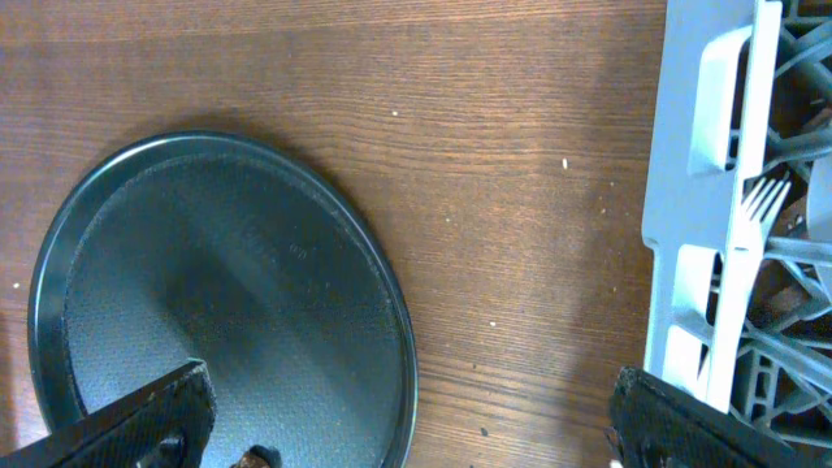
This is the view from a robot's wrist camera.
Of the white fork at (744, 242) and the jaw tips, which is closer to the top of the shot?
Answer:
the white fork at (744, 242)
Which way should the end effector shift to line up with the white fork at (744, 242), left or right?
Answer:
right
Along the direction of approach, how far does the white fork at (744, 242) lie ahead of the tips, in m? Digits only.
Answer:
0.075
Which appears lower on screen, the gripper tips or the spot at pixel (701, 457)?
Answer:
the spot at pixel (701, 457)
